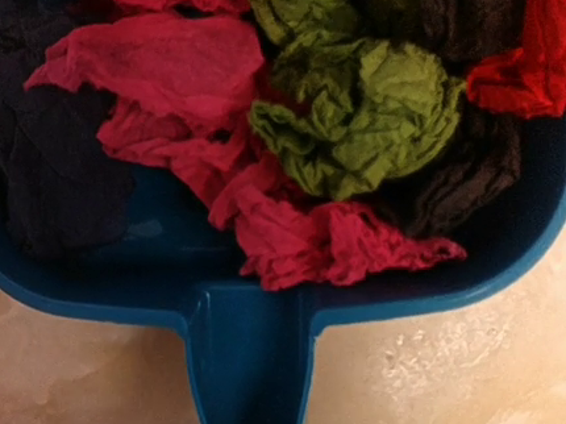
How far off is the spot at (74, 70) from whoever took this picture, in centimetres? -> 6.7 centimetres
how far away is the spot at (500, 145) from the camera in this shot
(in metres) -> 0.069 metres
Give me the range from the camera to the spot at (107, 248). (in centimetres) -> 9.1 centimetres
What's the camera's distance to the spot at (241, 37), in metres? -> 0.068 metres
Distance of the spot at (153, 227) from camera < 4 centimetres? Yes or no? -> no
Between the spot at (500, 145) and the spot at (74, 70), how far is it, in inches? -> 2.7 inches
